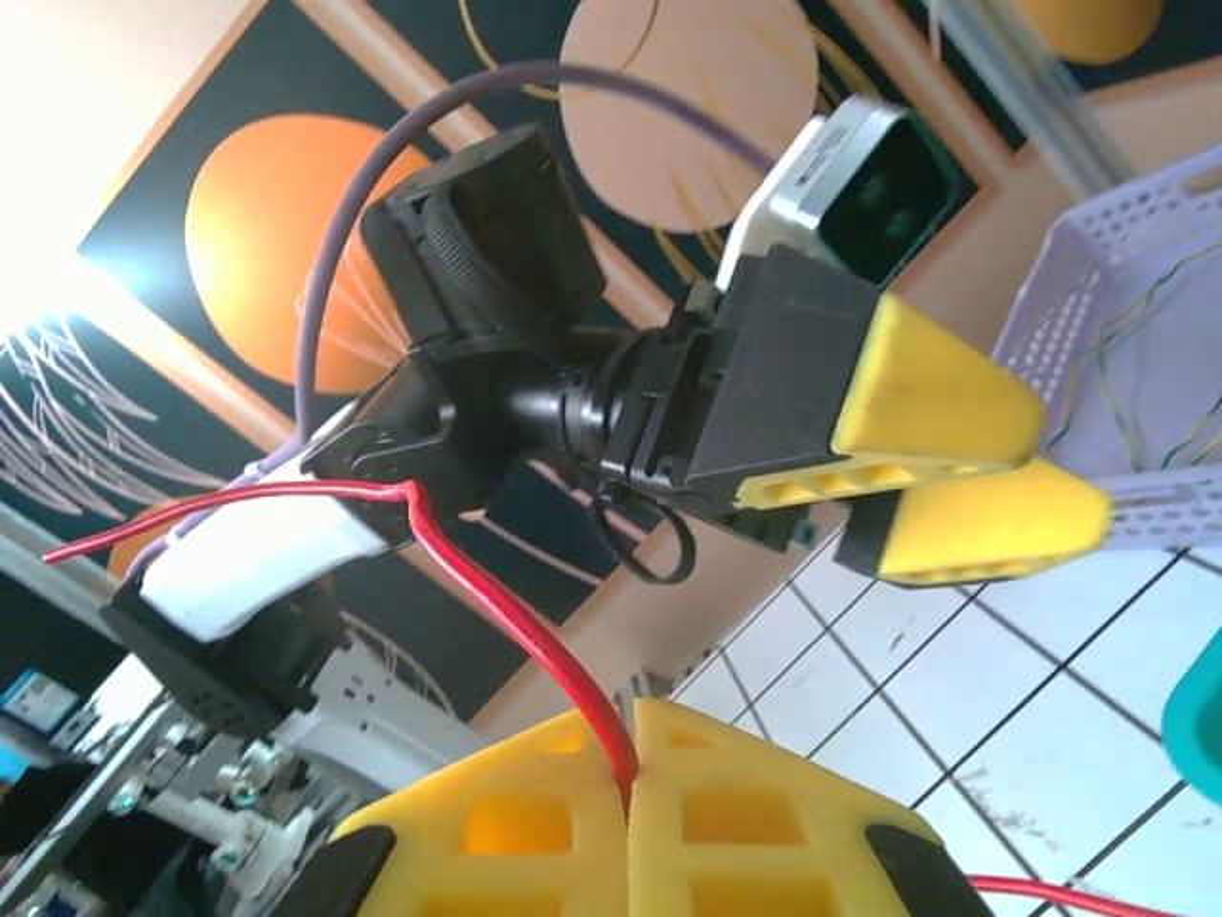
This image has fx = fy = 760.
[request] Tell me which of the lilac basket near (1127, 276) and the tile near (974, 673) sits nearer to the lens.
[reply] tile
[request] Would you say the tile near (974, 673) is wider than 0.04 metres? (Y/N)
[reply] Y.
